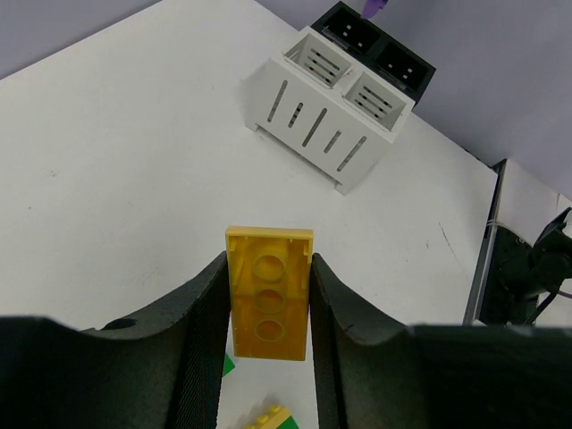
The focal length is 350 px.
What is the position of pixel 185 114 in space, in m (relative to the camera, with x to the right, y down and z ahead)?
(-0.145, -0.149, 0.509)

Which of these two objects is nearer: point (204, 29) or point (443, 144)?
point (204, 29)

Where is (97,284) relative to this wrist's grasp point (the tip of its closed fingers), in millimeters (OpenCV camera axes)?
(-193, 55, 220)

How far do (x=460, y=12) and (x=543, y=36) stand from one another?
133 millimetres

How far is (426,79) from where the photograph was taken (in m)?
0.52

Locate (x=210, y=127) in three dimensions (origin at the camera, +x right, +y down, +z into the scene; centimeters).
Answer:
(-11.0, -13.2, 51.4)

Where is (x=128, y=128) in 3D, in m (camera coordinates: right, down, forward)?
(-0.211, -0.119, 0.467)

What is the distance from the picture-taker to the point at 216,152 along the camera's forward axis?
49.8 centimetres

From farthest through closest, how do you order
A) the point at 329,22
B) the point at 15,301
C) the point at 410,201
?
the point at 410,201, the point at 329,22, the point at 15,301

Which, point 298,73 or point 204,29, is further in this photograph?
point 204,29

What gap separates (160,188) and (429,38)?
54.5cm

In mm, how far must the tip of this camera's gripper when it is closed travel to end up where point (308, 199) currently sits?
369

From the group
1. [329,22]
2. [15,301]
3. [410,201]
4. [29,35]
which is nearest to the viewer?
[15,301]

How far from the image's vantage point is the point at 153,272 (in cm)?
39.4

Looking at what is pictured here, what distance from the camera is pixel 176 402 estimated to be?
0.07 metres

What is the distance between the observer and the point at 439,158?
0.66 m

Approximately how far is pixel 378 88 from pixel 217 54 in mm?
282

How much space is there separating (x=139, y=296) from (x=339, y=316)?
34.7 cm

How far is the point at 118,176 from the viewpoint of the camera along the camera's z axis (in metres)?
0.43

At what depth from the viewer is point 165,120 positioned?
1.620 feet

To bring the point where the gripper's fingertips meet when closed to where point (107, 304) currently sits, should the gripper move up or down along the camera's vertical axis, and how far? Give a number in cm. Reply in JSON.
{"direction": "down", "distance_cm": 7.4}

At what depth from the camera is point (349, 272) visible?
0.48 meters

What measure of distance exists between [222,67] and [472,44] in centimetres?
43.6

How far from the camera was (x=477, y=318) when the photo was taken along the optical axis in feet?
1.65

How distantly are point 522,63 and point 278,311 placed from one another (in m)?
0.68

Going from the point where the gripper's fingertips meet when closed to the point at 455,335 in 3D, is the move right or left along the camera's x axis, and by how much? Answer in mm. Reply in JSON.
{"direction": "right", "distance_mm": 22}

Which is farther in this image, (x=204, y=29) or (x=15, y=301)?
(x=204, y=29)
